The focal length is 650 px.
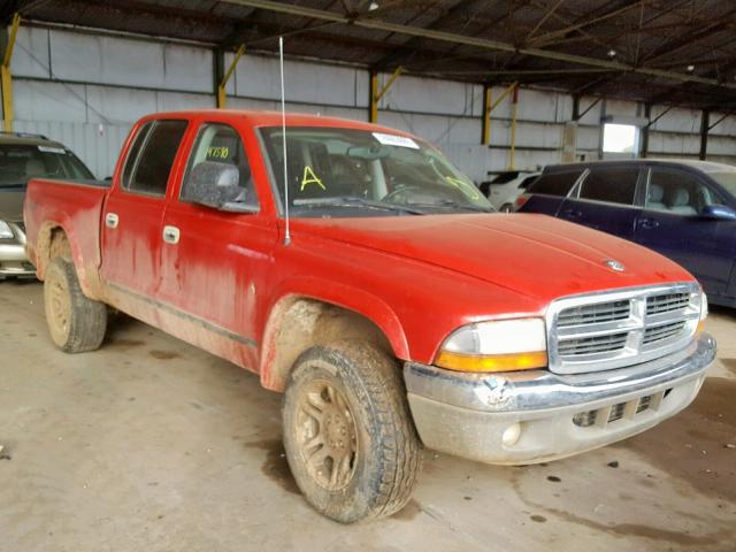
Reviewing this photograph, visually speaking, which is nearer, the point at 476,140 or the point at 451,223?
the point at 451,223

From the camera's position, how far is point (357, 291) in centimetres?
254

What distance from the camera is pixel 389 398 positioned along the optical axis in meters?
2.49

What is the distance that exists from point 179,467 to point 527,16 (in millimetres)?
15469

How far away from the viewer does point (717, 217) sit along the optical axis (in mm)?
6238

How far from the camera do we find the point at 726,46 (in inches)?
758

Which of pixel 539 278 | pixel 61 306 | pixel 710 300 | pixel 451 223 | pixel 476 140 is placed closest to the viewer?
pixel 539 278

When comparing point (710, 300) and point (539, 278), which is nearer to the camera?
point (539, 278)

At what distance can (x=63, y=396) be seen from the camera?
417 centimetres

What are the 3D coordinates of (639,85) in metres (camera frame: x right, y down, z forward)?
(9.71, -6.79, 23.17)

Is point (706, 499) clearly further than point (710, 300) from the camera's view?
No

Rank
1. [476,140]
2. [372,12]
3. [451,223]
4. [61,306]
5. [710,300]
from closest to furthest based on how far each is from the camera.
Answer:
[451,223] < [61,306] < [710,300] < [372,12] < [476,140]

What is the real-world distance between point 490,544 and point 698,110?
95.5 feet

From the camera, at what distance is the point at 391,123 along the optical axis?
1889cm

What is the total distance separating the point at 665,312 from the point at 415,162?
64.4 inches

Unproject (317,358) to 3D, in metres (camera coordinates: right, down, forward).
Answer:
(-0.21, 0.34, 2.70)

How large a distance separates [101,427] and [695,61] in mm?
20732

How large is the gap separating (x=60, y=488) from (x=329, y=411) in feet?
4.45

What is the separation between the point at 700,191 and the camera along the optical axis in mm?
6496

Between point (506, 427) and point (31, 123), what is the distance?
13505mm

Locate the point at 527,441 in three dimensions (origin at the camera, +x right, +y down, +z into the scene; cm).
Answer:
(57, 59, 233)

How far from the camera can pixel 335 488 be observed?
2.72m

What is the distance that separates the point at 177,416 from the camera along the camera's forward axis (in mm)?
3908
